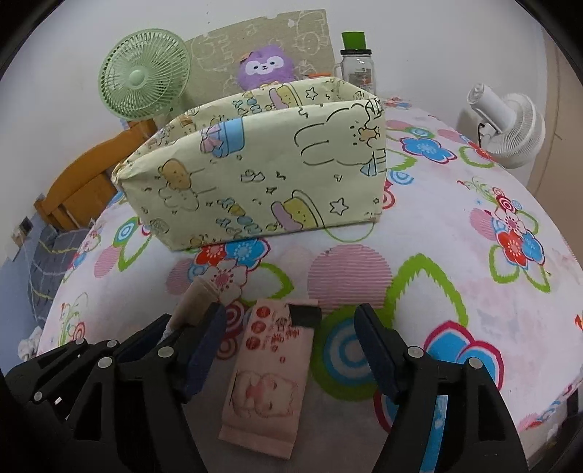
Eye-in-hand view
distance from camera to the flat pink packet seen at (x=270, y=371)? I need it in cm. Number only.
10.6
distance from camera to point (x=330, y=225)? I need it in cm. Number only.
17.1
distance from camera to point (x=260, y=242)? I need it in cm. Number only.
18.2
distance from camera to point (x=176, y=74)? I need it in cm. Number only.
30.0
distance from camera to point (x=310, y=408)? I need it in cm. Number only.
9.6
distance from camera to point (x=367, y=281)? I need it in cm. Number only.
14.0
